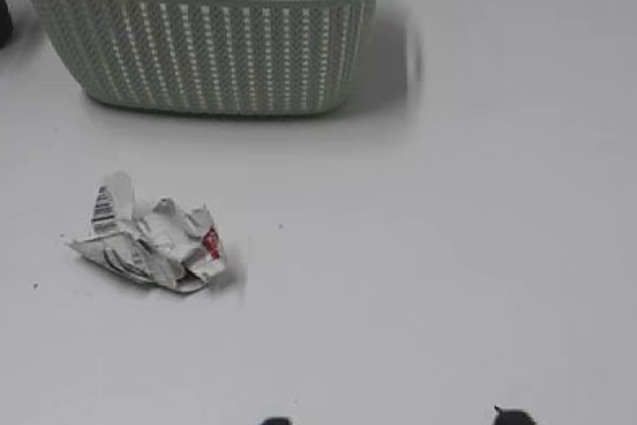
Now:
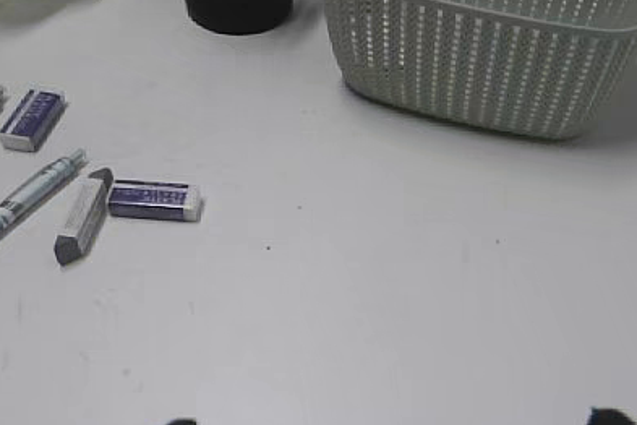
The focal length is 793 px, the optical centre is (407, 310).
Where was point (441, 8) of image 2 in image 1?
[162, 2]
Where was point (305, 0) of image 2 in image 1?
[26, 18]
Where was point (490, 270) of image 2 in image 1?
[277, 256]
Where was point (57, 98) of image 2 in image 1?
out of view
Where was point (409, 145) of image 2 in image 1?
[169, 147]
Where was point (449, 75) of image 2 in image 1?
[192, 68]
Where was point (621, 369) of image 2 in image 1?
[421, 323]
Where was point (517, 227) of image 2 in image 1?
[297, 208]
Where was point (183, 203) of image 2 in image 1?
out of view
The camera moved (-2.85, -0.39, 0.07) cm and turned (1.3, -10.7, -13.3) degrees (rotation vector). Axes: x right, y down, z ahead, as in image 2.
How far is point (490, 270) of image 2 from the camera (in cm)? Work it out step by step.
Same point in image 1: (277, 256)
Lens distortion: small
With the camera's turn undone = (277, 256) rotated by (-1.3, 10.7, 13.3) degrees = (439, 263)
Shift in x = 439 − 490 = -51 px
Pixels from centre = 439 − 407 = 32 px
Depth = (focal length × move right − pixels from centre × move ahead) ÷ shift = (793 × (-2.85) − 32 × 0.07) ÷ (-51) = (-2260.05 − 2.24) ÷ (-51) = -2262.29 ÷ (-51) = 44.4 cm
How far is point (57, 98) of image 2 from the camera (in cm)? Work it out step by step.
Same point in image 1: out of view, so can't triangulate
Depth ≈ 49.5 cm
